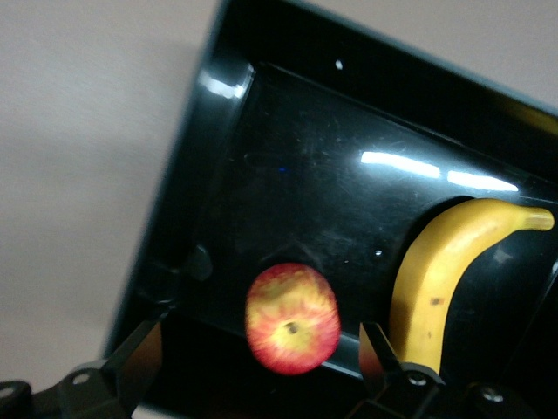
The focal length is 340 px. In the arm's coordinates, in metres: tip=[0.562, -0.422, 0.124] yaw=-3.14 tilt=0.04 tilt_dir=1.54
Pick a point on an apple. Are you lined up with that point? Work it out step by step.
Apple: at (292, 319)
Where the gripper would land: (266, 291)
Error right in the image: about 0.017 m
Error up in the image: about -0.015 m
Image right, in the arm's axes = (cos(yaw), sin(yaw)) = (cos(-3.14), sin(-3.14)) = (-1.000, -0.002)
Image up, in the arm's axes = (-sin(yaw), cos(yaw)) = (0.002, -1.000)
Move = error right * image right + error up * image up = 0.017 * (-1.000, -0.002) + (-0.015) * (0.002, -1.000) = (-0.017, 0.015) m
New position = tip + move = (0.562, -0.422) + (-0.017, 0.015) = (0.545, -0.407) m
Distance to move = sqrt((-0.017)^2 + 0.015^2) = 0.023 m
Lined up (within 0.02 m)? 0.023 >= 0.02, so no
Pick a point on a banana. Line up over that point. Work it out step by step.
Banana: at (436, 271)
Where the gripper would land: (266, 291)
Error right in the image: about 0.122 m
Error up in the image: about 0.008 m
Image right, in the arm's axes = (cos(yaw), sin(yaw)) = (cos(-3.14), sin(-3.14)) = (-1.000, -0.002)
Image up, in the arm's axes = (-sin(yaw), cos(yaw)) = (0.002, -1.000)
Move = error right * image right + error up * image up = 0.122 * (-1.000, -0.002) + 0.008 * (0.002, -1.000) = (-0.122, -0.008) m
New position = tip + move = (0.562, -0.422) + (-0.122, -0.008) = (0.440, -0.430) m
Distance to move = sqrt((-0.122)^2 + (-0.008)^2) = 0.122 m
Lined up already (within 0.02 m)? 0.122 >= 0.02, so no
